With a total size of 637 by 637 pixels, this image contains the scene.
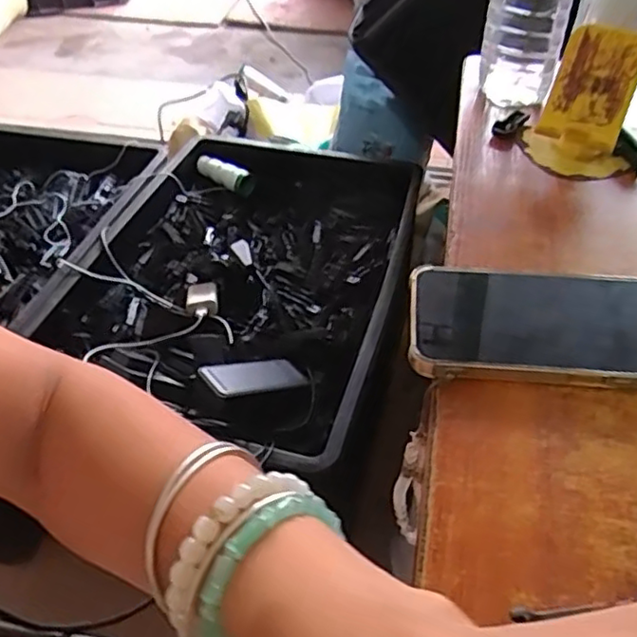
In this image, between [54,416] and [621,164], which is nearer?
[54,416]

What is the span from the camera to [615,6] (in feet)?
1.739

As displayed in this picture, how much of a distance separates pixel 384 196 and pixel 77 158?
0.552 m

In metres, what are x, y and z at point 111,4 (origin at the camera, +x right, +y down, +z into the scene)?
(-0.828, -1.258, 2.490)

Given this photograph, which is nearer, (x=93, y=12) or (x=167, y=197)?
(x=167, y=197)

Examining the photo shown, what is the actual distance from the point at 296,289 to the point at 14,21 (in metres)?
2.172

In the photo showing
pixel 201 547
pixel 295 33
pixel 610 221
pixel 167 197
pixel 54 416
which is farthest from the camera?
pixel 295 33

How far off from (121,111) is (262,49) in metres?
0.561

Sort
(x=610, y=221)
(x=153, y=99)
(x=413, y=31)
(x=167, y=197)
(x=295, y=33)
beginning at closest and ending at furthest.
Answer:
1. (x=610, y=221)
2. (x=413, y=31)
3. (x=167, y=197)
4. (x=153, y=99)
5. (x=295, y=33)

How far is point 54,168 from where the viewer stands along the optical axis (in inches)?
44.38

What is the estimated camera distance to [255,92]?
1.381m

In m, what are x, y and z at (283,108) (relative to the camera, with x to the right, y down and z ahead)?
(-0.078, -0.468, 1.389)

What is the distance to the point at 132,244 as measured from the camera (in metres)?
0.961

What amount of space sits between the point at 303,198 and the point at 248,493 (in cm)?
88.9

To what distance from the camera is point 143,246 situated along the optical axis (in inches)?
37.85

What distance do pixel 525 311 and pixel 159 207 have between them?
770mm

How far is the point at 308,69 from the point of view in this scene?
2035 mm

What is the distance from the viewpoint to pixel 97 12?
97.72 inches

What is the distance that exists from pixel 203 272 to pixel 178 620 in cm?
73.5

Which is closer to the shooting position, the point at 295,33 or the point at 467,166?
the point at 467,166

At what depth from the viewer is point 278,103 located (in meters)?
1.375

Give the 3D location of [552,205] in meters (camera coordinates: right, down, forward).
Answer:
(0.177, -0.086, 0.471)

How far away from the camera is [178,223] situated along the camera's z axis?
1.005 m
